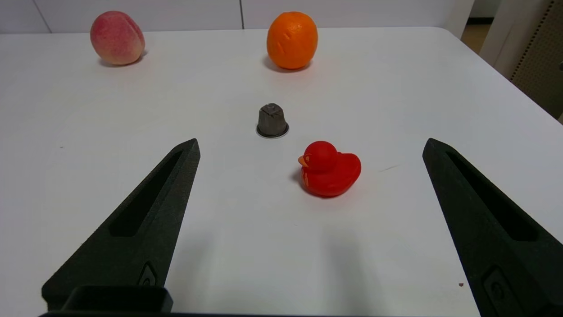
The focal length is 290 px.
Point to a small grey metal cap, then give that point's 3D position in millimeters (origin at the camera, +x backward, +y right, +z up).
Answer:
(272, 120), at (-305, -10, 40)

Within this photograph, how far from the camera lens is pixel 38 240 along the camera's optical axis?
0.228 metres

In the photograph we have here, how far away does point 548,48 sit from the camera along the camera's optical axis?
2.455 feet

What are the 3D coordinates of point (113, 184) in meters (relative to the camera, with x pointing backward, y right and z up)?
(-0.273, -0.157, -0.024)

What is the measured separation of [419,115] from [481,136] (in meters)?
0.066

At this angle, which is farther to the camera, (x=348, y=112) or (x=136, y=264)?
(x=348, y=112)

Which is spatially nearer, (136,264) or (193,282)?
(136,264)

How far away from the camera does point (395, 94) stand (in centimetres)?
37.8

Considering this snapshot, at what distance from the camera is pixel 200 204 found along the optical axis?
0.822 feet

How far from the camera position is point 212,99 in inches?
15.11

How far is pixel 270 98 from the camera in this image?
0.379 m

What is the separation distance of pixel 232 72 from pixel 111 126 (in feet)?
0.596

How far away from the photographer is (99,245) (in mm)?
71

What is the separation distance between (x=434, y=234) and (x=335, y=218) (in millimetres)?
75

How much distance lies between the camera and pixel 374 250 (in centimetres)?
21.1

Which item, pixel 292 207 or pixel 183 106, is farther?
pixel 183 106

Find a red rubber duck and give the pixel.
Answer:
(330, 169)

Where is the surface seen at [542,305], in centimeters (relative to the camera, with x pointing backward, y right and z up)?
(-6.0, 5.5, -3.1)

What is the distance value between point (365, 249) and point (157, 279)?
16.6 centimetres
